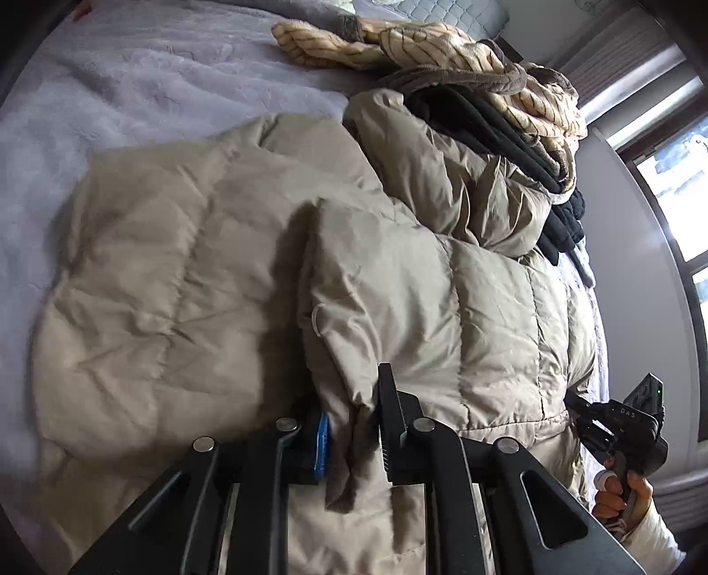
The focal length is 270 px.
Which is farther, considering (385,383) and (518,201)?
(518,201)

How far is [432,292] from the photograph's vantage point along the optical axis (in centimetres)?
14.4

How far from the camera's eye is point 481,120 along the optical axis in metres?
0.27

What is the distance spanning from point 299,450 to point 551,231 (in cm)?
47.4

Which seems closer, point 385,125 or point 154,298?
point 154,298

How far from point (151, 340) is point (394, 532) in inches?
6.22

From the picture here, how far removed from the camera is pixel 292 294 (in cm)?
12.1

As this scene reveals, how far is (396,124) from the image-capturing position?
0.566 ft

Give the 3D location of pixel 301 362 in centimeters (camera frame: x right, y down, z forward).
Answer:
(-2.5, 2.6, 11.6)

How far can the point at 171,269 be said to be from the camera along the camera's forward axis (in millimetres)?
99

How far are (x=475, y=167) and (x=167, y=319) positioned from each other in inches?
10.65

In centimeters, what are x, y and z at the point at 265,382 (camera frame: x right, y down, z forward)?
(-3.9, 3.4, 10.7)

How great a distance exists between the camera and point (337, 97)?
27.2cm

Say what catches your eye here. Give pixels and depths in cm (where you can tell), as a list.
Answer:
- lilac fleece bed cover (133,89)
- window (673,177)
- beige quilted puffer jacket (186,274): 10.2 cm

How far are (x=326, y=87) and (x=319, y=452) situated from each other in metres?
0.39

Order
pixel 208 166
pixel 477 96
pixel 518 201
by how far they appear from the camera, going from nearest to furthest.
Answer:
pixel 208 166, pixel 518 201, pixel 477 96

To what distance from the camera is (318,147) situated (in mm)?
156

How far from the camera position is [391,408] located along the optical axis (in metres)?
0.09
